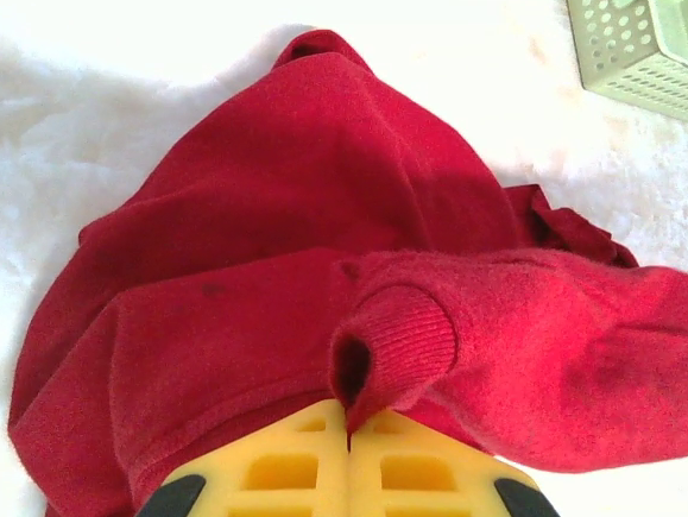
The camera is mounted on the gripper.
Input: Quick one: depth of the spot at x=430, y=366?
Output: About 77 mm
Input: Which is further off, the spot at x=471, y=468 or the spot at x=239, y=212?
Output: The spot at x=239, y=212
Input: Please estimate how far the spot at x=430, y=366 lies from the spot at x=471, y=468.
Output: About 17 mm
Input: How far back from the lens is the spot at x=517, y=101?
Output: About 420 mm
